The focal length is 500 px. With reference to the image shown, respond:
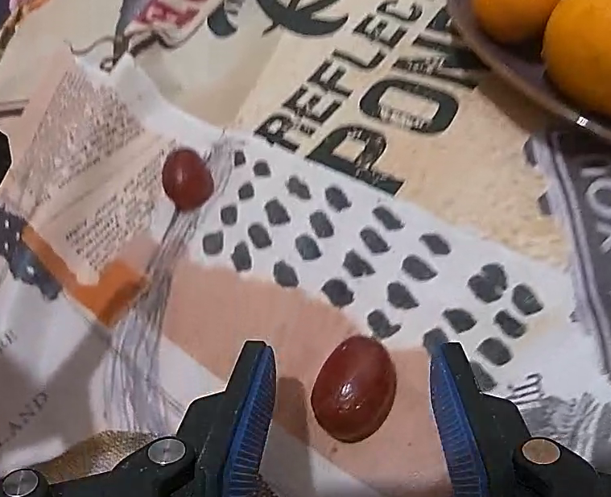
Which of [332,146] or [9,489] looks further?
[332,146]

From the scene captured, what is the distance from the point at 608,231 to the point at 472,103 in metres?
0.077

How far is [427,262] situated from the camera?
156 mm

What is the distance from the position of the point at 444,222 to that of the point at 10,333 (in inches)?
6.50

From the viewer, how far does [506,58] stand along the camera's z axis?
0.564ft

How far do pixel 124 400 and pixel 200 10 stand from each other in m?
0.236

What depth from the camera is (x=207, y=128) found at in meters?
0.222

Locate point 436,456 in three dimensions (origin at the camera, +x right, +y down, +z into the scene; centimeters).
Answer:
(3.4, 5.5, 12.1)

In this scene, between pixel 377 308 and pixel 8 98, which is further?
pixel 8 98

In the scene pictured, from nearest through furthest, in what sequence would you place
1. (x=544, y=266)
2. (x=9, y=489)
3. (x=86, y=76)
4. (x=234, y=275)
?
(x=9, y=489)
(x=544, y=266)
(x=234, y=275)
(x=86, y=76)

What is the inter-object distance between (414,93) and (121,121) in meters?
0.136

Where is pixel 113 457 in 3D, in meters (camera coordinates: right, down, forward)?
(-0.061, 0.065, 0.139)

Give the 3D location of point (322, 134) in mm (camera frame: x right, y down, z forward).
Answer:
(7, -46, 200)

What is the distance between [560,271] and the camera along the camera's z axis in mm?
140

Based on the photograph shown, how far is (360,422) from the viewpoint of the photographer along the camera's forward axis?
0.125m

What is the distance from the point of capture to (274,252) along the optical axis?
0.173 m

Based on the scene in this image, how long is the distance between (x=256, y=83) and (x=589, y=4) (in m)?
0.152

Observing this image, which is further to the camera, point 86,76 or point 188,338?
point 86,76

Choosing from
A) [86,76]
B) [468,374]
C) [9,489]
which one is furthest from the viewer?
[86,76]

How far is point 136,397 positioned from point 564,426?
12.8 cm

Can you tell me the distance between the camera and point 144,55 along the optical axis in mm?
245

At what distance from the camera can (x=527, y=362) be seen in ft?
0.418

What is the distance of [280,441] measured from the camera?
13.3cm
